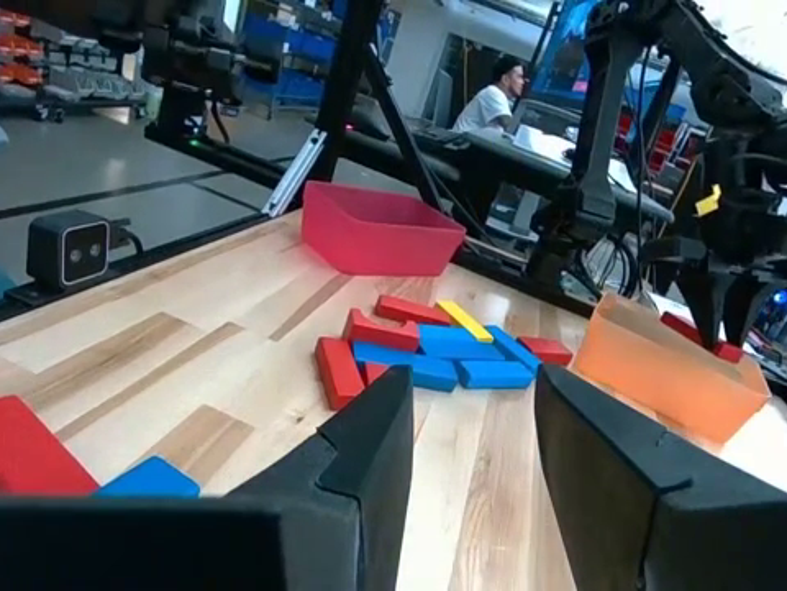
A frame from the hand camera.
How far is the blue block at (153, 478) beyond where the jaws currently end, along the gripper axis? 10.2 cm from the fingertips.
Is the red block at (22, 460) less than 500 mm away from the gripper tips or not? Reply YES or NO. YES
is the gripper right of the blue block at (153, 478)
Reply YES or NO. YES
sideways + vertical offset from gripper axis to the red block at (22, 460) Move 19.4 cm left and 9.7 cm down.
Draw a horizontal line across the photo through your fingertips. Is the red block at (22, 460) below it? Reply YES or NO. YES.
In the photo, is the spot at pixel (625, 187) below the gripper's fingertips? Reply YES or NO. NO.
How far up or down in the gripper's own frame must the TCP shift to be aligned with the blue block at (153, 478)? Shift 10.7 cm down.
